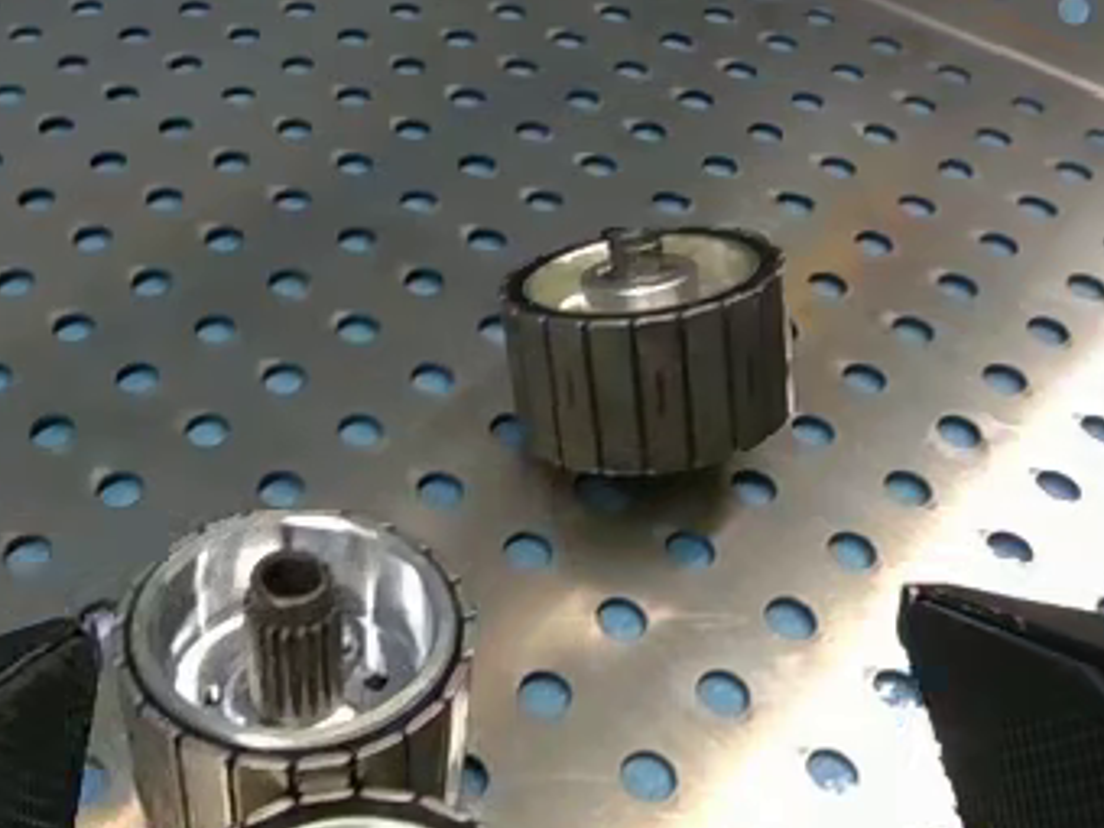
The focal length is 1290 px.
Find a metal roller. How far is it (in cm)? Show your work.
Location: (647, 336)
Opposite edges: (512, 359), (788, 346)
Span in pixels = sqrt((788 - 512)^2 + (359 - 346)^2) = 276 px
Actual span: about 3.9 cm
Distance = focal length * actual span / span in pixels = 1290 * 3.9 / 276 = 18.2 cm
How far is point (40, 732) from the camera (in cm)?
9.2
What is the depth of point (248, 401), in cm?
20.8
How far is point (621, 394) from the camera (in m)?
0.178
